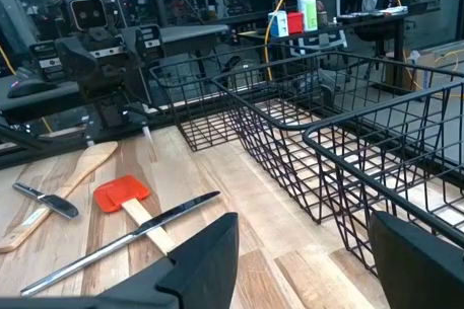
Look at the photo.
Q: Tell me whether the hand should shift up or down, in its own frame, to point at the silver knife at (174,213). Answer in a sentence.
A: To aim directly at the silver knife at (174,213), the end effector must shift, in its own frame, down.
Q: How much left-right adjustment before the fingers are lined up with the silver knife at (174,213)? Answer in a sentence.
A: Centering the tool tip on the silver knife at (174,213) calls for a sideways translation of 13.6 cm left.
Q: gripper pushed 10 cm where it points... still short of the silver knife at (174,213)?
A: yes
